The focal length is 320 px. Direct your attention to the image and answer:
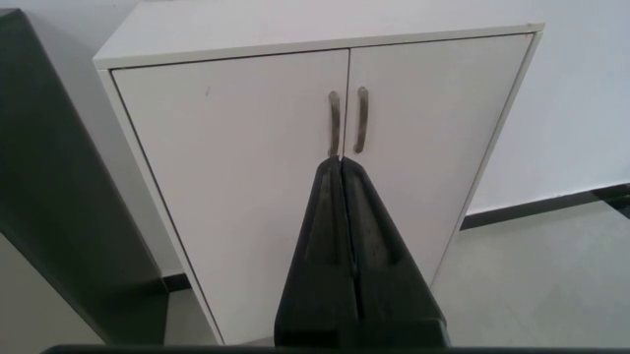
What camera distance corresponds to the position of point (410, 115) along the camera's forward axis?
417 mm

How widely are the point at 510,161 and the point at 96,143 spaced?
106.7 centimetres

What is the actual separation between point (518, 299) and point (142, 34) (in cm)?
114.7

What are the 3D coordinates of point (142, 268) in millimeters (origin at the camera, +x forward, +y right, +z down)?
(770, -412, 209)

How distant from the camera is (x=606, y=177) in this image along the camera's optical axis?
1.186 meters

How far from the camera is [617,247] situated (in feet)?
3.639

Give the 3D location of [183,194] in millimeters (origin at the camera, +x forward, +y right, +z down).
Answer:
(422, -170, 16)

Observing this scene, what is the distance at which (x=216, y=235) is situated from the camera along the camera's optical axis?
19.12 inches

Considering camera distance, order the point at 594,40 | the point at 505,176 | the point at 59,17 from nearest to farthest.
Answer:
1. the point at 59,17
2. the point at 594,40
3. the point at 505,176

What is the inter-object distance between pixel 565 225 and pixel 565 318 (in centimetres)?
37.8

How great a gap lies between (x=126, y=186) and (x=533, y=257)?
123.2cm

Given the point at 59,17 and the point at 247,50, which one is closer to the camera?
the point at 247,50

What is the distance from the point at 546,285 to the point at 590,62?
667mm

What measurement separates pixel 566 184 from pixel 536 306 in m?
0.495

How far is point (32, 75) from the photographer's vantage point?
18.53 inches

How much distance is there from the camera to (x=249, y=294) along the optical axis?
60.6 centimetres

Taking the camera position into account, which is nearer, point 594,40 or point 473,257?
point 594,40

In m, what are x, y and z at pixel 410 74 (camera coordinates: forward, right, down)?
(0.383, 0.116, -0.129)

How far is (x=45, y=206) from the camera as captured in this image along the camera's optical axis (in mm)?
454

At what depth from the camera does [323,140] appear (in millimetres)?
419

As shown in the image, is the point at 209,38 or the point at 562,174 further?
the point at 562,174

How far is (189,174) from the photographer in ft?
1.328

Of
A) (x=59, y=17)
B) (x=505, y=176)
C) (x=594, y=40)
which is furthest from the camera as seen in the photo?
(x=505, y=176)
